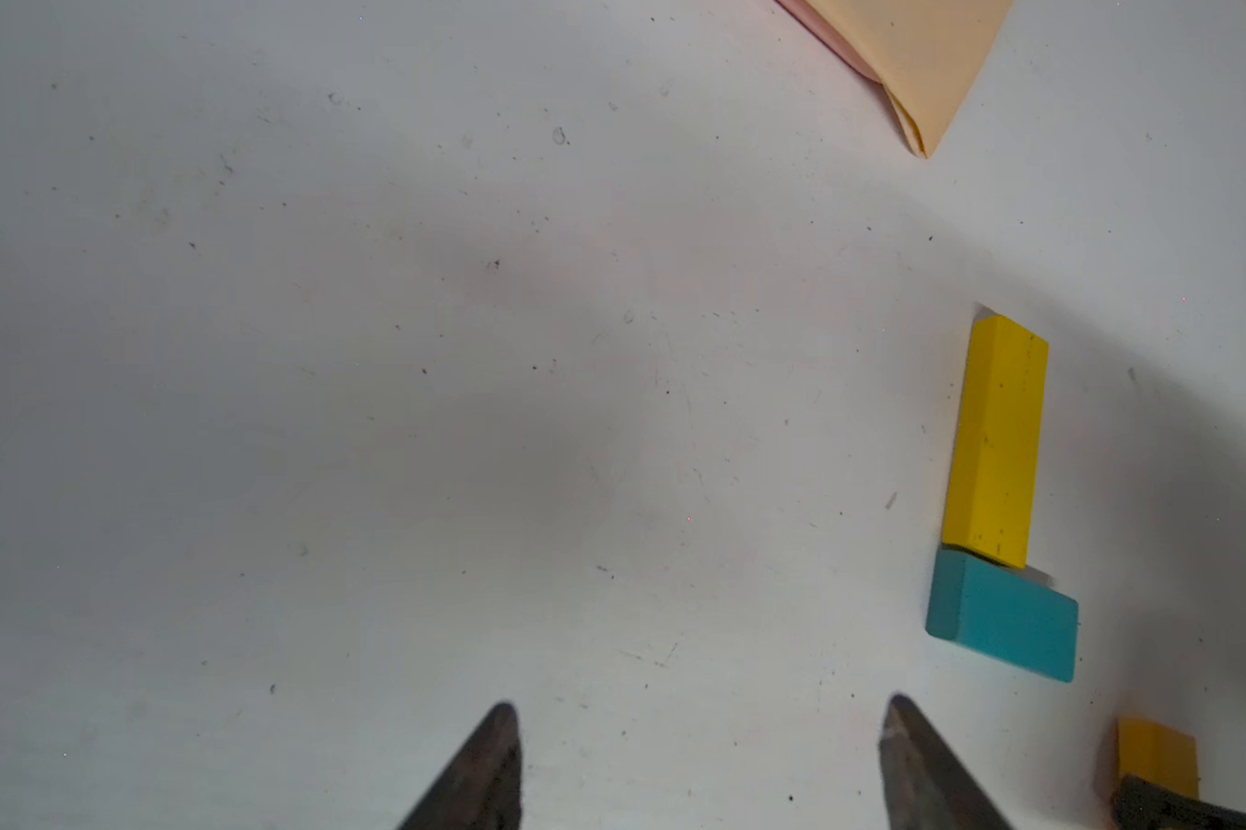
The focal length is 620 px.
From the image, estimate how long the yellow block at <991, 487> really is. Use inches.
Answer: 3.6 in
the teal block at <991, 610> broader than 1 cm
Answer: yes
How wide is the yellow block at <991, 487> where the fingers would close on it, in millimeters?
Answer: 33 mm
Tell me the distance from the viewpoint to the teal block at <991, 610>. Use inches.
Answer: 8.8 in
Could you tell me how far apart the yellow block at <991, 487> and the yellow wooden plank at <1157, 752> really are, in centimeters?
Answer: 12.6 cm
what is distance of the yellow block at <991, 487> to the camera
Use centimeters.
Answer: 23.5 cm
